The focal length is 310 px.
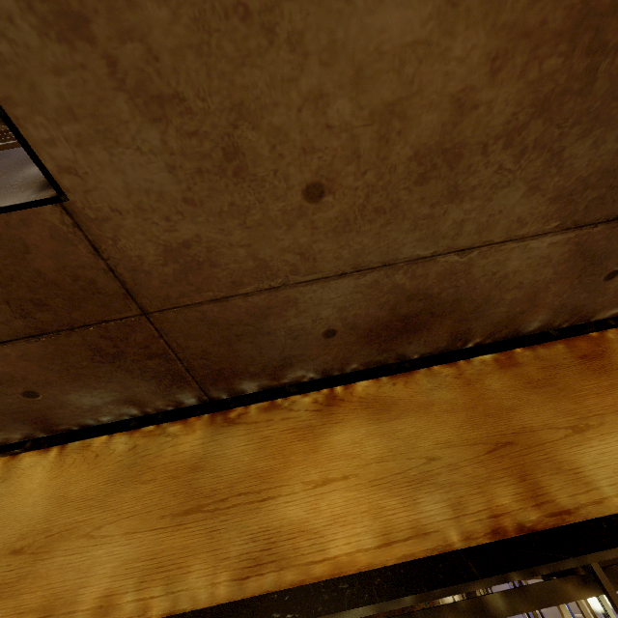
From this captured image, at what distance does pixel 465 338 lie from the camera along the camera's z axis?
181 centimetres

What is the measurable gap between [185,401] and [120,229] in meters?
1.13

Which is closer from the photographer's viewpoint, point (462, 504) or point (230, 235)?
point (230, 235)

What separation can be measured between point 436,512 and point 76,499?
5.89 ft

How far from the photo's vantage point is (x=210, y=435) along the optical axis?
175cm

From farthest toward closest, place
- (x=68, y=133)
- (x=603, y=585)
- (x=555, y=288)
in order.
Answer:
(x=555, y=288) > (x=603, y=585) > (x=68, y=133)

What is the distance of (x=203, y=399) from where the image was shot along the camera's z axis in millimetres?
1812

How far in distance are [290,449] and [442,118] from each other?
5.21ft

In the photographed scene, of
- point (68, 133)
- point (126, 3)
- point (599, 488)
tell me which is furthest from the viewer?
point (599, 488)

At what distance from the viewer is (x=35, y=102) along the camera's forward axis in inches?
29.1

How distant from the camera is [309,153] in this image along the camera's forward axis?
926 mm

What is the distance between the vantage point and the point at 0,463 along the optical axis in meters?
1.78

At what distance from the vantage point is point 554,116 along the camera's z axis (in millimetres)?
969

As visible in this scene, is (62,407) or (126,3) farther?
(62,407)

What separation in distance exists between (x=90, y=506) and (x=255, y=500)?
0.86 m

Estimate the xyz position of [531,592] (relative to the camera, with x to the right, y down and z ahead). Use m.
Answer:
(0.99, 1.26, 1.38)

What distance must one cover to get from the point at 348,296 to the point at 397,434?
0.81 metres

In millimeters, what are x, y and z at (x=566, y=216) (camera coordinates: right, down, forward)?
(1059, -379, 1271)

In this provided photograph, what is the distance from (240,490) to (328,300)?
1.05 metres

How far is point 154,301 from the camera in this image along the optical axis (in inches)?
48.5

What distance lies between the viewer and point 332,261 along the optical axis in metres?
1.24

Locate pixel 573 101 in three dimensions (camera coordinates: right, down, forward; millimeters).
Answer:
(809, -635, 947)

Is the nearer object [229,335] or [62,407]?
[229,335]
